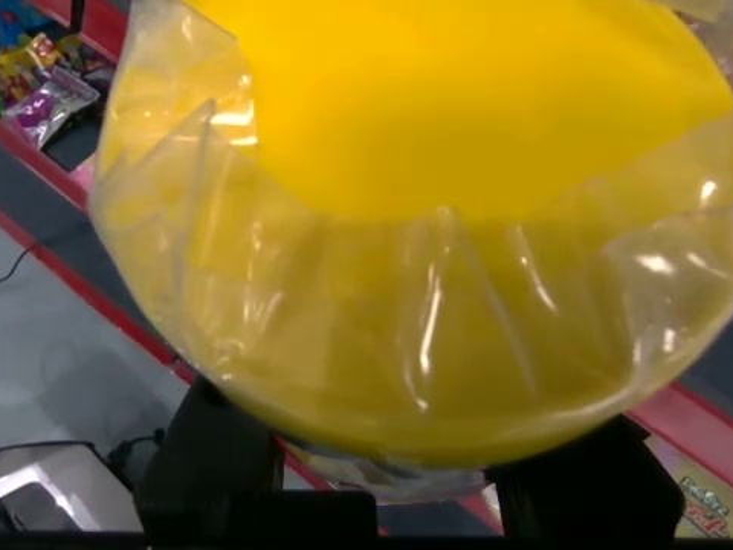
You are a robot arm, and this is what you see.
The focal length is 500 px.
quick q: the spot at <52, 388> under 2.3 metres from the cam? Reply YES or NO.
YES
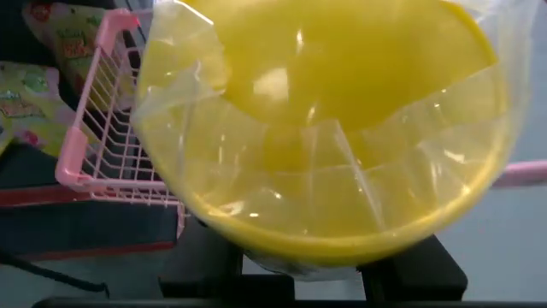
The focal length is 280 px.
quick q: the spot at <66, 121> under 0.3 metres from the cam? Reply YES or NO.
NO
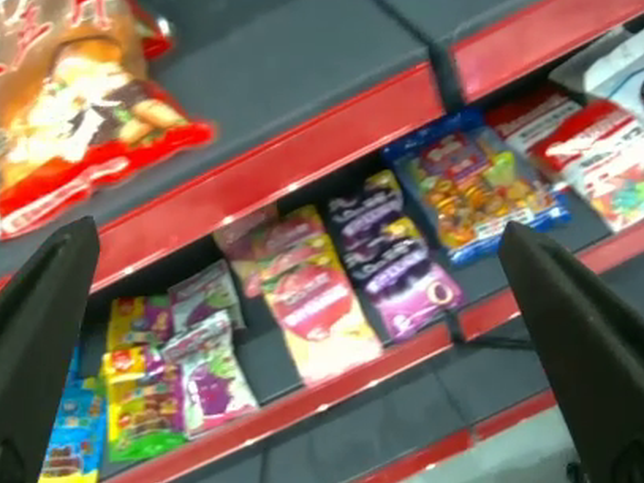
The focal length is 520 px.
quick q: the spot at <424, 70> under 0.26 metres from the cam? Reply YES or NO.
NO
